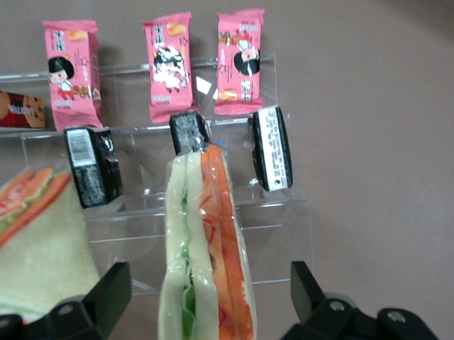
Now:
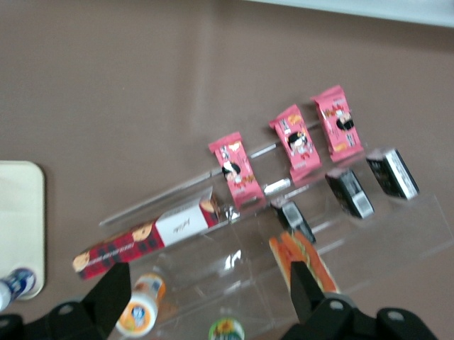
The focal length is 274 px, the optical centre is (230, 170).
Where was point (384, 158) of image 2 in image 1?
[255, 114]
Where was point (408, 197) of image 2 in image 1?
[272, 190]
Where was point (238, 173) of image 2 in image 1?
[69, 77]
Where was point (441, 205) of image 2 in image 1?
[350, 232]
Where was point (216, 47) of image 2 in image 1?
out of view
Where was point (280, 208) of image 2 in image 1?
[65, 131]
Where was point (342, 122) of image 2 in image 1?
[244, 61]
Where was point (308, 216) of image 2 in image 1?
hidden
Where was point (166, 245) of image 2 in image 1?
out of view
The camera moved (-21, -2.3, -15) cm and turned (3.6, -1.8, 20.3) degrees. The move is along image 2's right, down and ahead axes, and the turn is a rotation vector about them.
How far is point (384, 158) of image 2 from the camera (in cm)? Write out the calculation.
Same point in image 1: (255, 114)
Lens distortion: small
Corrected for the turn = (255, 114) rotated by (-3.6, 1.8, -20.3) degrees = (245, 125)
Parallax in x = 245 - 384 = -139 px
Pixels from centre = 245 - 230 = 15 px
Depth = (focal length * move right - pixels from centre * move ahead) / parallax = (274 * (-21) - 15 * (-15)) / (-139) = (-5754 - (-225)) / (-139) = -5529 / (-139) = 39.8 cm
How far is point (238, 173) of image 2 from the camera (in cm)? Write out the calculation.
Same point in image 1: (69, 77)
Lens distortion: small
Corrected for the turn = (69, 77) rotated by (-3.6, 1.8, -20.3) degrees = (64, 155)
Parallax in x = 64 - 238 = -174 px
Pixels from centre = 64 - 230 = -166 px
Depth = (focal length * move right - pixels from centre * move ahead) / parallax = (274 * (-21) - (-166) * (-15)) / (-174) = (-5754 - 2490) / (-174) = -8244 / (-174) = 47.4 cm
